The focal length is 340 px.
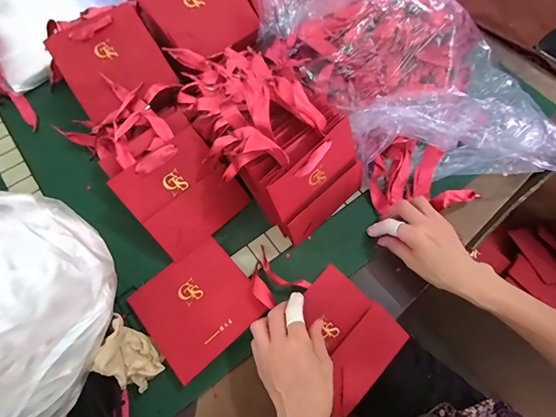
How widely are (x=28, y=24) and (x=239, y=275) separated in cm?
58.0

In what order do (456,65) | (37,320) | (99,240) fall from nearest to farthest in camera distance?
(37,320), (99,240), (456,65)

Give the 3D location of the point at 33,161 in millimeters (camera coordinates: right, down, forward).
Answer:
(-384, -74, 551)

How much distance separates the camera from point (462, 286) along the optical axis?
405 mm

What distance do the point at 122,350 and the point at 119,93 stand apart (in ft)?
1.17

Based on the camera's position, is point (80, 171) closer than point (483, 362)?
Yes

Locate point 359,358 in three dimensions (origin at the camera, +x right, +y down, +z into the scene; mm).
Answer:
(105, 193, 438)

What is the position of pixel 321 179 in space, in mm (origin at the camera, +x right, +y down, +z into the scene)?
(57, -38, 445)

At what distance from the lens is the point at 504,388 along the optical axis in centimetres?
83.3

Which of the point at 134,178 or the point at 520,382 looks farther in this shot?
the point at 520,382

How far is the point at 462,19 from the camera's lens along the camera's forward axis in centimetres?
52.9

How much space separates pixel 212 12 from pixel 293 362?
0.53 m

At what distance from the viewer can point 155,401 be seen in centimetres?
42.3

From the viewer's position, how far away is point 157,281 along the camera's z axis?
47.3 cm

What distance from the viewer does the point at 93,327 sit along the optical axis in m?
0.35

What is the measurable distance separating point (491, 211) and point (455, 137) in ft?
0.49

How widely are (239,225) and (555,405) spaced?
85.9 cm

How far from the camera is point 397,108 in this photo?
430 mm

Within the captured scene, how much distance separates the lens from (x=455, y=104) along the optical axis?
440 millimetres

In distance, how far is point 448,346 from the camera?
0.90 meters

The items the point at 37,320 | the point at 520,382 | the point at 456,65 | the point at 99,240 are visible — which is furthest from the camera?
the point at 520,382

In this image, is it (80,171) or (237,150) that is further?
(80,171)

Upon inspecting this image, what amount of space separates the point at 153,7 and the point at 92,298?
44.2cm
